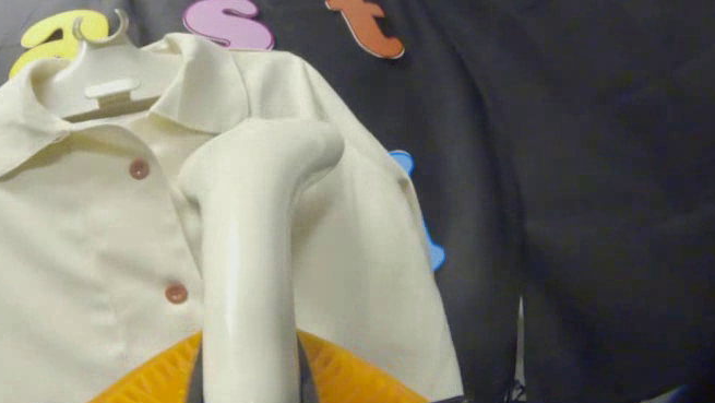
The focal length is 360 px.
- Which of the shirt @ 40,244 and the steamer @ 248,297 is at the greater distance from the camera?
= shirt
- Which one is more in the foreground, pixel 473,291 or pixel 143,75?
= pixel 143,75
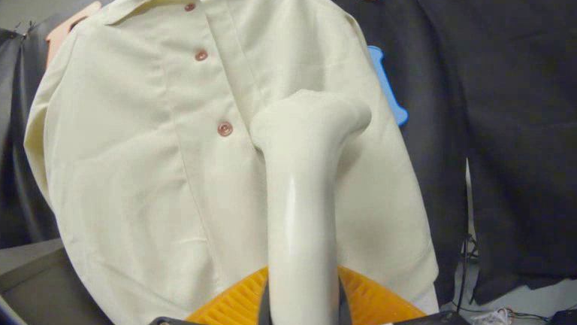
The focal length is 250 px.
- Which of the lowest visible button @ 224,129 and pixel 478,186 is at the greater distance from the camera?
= pixel 478,186
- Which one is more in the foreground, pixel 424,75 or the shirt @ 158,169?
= shirt @ 158,169
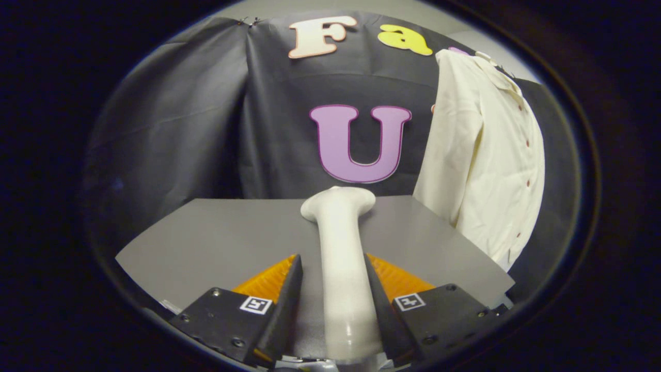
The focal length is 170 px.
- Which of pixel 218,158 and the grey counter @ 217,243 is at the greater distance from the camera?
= pixel 218,158
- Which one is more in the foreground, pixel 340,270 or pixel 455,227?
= pixel 340,270
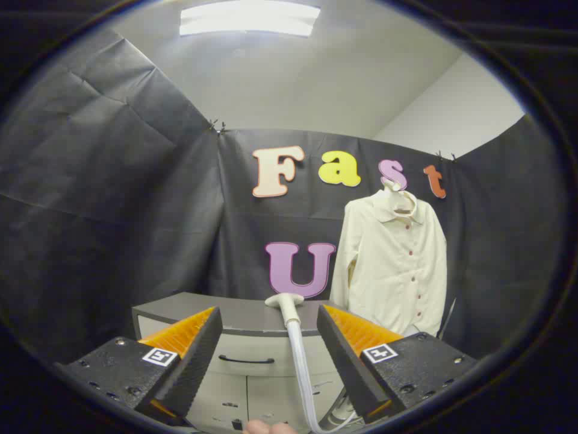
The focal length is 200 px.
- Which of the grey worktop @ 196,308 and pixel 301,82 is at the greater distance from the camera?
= pixel 301,82
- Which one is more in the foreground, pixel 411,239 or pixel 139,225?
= pixel 139,225
